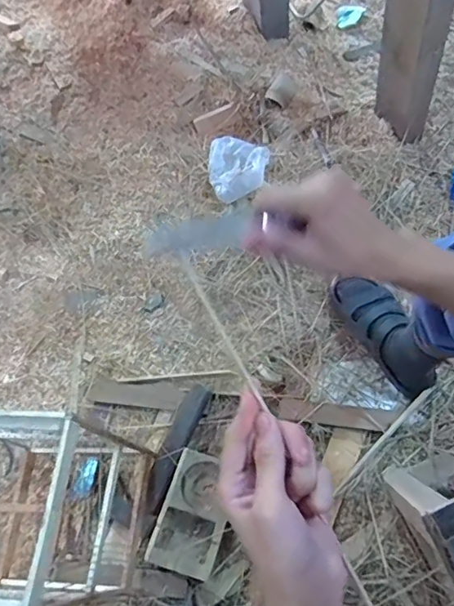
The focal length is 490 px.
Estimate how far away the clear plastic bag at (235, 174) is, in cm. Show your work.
Edge pixels: (228, 135), (228, 204)
True size ≈ 15.4 cm
Apparent size = 204 − 135 = 69 px
Depth = focal length × true size ÷ apparent size = 490 × 15.4 ÷ 69 = 109.4 cm
